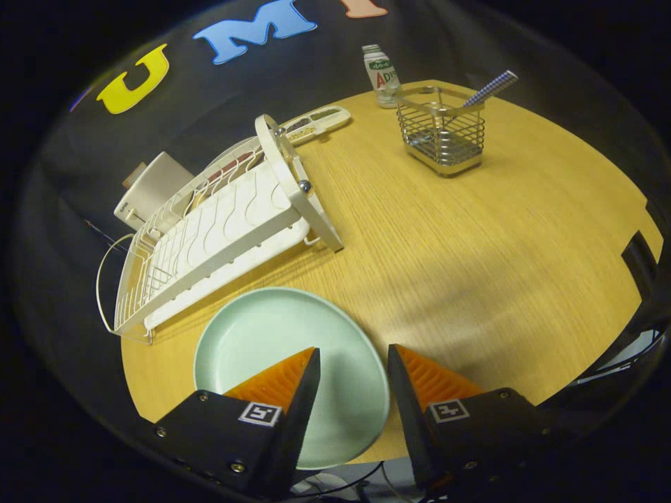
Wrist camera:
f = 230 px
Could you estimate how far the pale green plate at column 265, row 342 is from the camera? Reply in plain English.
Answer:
Somewhere near 195 mm.
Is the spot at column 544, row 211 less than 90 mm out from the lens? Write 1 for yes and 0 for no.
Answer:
0
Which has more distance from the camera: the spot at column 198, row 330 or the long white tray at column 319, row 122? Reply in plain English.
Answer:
The long white tray at column 319, row 122 is the farther one.
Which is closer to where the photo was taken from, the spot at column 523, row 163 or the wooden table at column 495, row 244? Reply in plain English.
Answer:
That's the wooden table at column 495, row 244.
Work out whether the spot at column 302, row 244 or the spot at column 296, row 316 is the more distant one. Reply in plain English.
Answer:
The spot at column 302, row 244 is further.
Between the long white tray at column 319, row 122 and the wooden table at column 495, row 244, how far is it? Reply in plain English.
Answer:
It's about 440 mm.
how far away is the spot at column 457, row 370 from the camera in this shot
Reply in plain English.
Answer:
122 mm.
